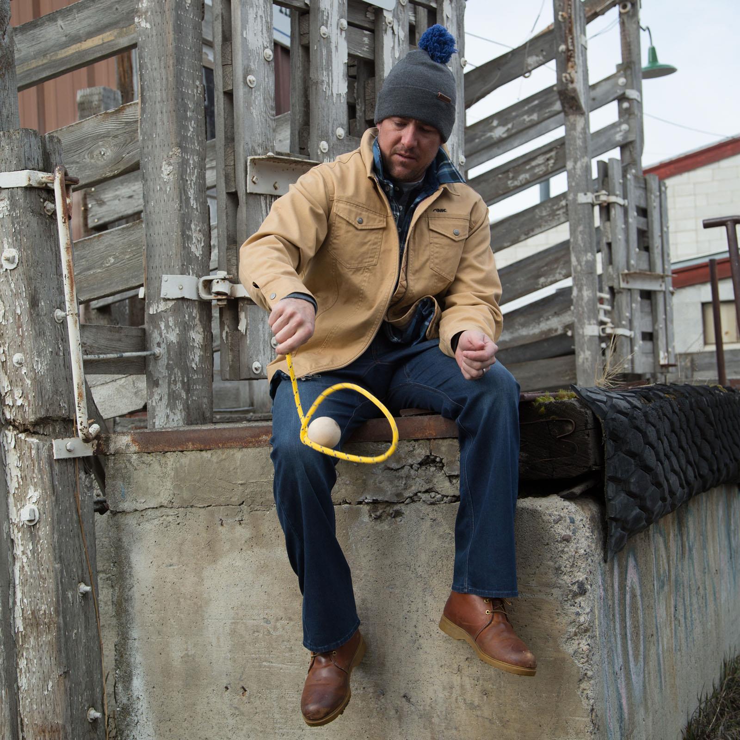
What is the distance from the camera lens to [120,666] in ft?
9.84

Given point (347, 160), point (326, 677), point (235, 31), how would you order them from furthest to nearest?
point (235, 31) → point (347, 160) → point (326, 677)

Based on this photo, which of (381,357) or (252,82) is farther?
(252,82)

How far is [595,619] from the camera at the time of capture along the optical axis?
2.46 meters

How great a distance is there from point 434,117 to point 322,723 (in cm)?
187

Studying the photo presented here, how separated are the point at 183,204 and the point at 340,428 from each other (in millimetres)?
1233

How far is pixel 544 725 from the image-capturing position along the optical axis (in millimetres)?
2465

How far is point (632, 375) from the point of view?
7.26m

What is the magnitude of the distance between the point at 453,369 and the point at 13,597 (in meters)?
1.64

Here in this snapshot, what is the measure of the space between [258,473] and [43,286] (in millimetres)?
949

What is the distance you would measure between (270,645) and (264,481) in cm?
54

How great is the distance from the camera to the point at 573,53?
6.51 meters

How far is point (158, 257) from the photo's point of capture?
3266 millimetres

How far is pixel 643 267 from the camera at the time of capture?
7.20m

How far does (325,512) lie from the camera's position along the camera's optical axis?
2.44 meters

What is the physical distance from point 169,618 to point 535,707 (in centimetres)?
128

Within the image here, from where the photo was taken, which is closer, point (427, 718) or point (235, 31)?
point (427, 718)

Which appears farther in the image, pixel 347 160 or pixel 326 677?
pixel 347 160

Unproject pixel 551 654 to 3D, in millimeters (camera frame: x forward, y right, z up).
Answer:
(2459, 527, -823)

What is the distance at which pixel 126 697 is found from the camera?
117 inches

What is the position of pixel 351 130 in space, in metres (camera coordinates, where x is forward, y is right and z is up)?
(4.10, -0.09, 1.16)

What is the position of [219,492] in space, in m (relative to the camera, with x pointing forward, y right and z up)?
(2.91, -0.51, -0.42)

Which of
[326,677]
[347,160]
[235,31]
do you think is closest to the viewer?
[326,677]
